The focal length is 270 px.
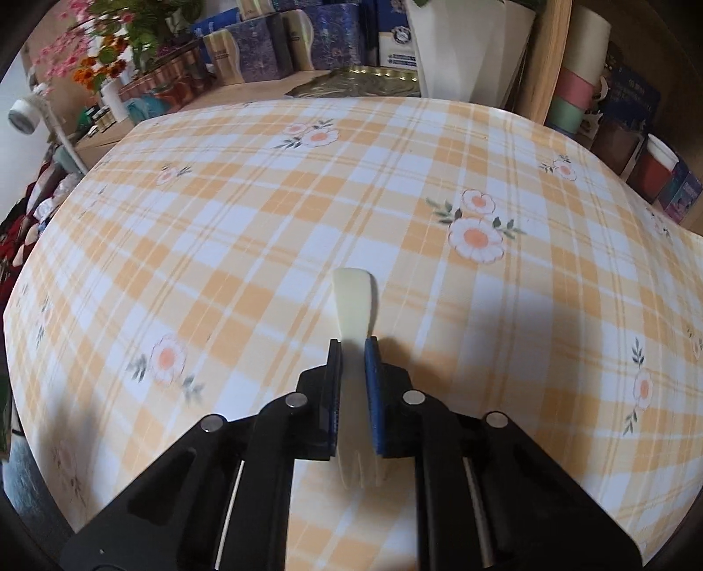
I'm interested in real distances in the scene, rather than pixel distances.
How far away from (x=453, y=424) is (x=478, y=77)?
353mm

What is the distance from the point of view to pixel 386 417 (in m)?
0.073

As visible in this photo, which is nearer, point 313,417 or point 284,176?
point 313,417

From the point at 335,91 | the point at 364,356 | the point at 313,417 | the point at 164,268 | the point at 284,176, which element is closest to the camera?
the point at 313,417

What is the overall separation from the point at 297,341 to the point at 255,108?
33.1cm

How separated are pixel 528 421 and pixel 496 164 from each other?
0.209 m

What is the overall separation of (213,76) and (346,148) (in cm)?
66.6

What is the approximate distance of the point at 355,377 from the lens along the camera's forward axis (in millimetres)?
121

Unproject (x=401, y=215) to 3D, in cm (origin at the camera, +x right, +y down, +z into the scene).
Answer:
(3.3, -4.4, 17.4)

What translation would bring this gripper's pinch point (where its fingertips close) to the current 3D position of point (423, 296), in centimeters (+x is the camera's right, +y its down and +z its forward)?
(3.8, -2.9, 1.4)

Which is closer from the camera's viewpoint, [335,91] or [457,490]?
[457,490]

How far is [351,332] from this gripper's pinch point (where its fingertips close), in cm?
1.2

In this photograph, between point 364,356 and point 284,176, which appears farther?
point 284,176

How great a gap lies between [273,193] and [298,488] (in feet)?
0.635

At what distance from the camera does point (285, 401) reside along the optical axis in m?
0.077

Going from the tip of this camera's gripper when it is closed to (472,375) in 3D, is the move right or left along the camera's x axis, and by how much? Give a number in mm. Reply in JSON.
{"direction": "right", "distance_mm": 58}

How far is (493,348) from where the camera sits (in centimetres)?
12.5

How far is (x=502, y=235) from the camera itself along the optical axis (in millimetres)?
162

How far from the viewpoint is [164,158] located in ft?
0.851

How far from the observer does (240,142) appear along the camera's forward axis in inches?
9.74

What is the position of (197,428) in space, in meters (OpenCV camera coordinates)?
(-0.045, 0.043, 0.061)

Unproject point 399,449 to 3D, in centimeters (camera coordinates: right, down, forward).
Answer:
(1.3, 4.8, 6.5)

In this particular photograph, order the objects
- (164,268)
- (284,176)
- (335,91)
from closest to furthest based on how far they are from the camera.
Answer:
(164,268) → (284,176) → (335,91)

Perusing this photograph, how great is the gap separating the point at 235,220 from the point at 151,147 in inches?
11.80

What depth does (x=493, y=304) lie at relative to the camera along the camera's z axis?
0.452 feet

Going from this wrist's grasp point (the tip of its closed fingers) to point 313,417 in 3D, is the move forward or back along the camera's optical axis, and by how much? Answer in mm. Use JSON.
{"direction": "back", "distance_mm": 56}

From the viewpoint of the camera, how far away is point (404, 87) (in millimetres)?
371
